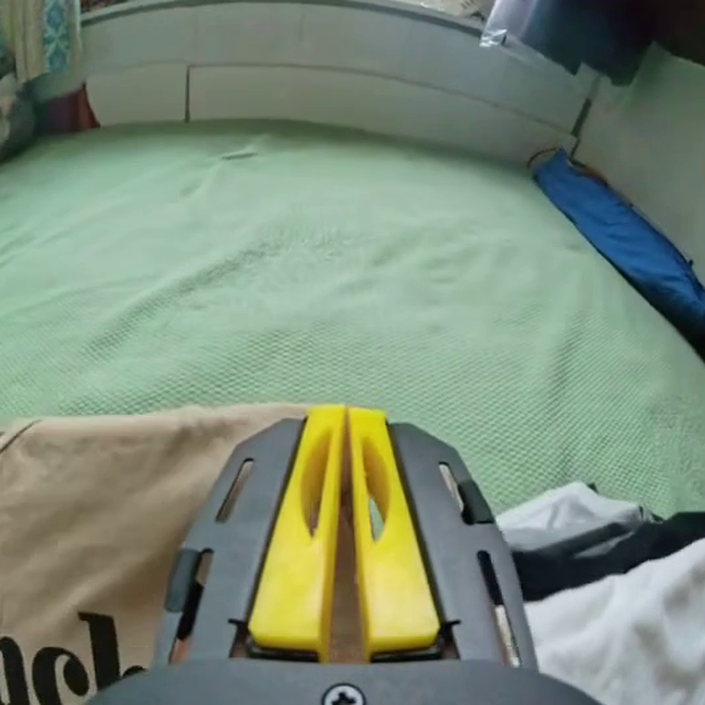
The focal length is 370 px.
Q1. Estimate how far from the lens point (371,170) is. Reply in plain English.
A1. Estimated at 31.6 in.

Q2. What's the depth of point (160,353) in this frame? Reply in plain English.
A2. Roughly 14.1 in from the viewpoint.

Q3. Point (493,454) or point (266,255), which one's closer? Reply in plain English.
A3. Point (493,454) is closest.

Q4. Distance from point (160,353) to point (371,170)? Reply in plain English.
A4. approx 25.6 in

Q5. What's the depth of point (394,339) in this frame? Reply in plain English.
A5. Roughly 16.2 in.

Q6. Check whether the distance from the camera to point (131,266) is below 40 in.
A6. Yes

Q7. What's the z-distance of point (551,267) from the camera? Reply in plain English.
A7. 24.2 in from the camera.

